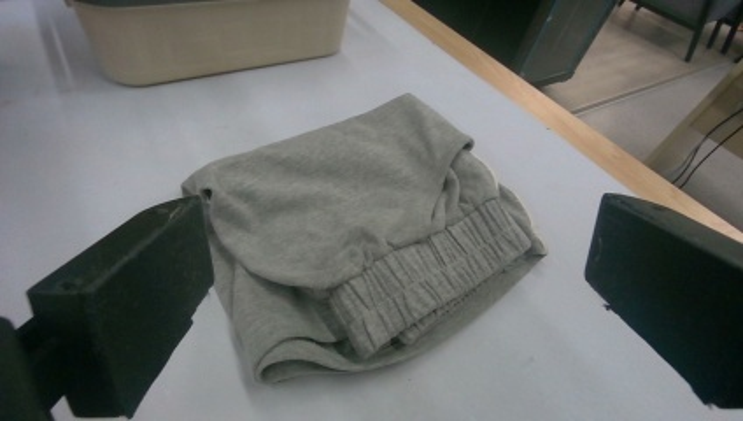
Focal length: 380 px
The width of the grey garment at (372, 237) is 22.2 centimeters.
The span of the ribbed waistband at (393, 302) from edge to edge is 4.4 centimeters.
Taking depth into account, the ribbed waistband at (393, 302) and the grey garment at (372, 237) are 4.1 centimeters apart.
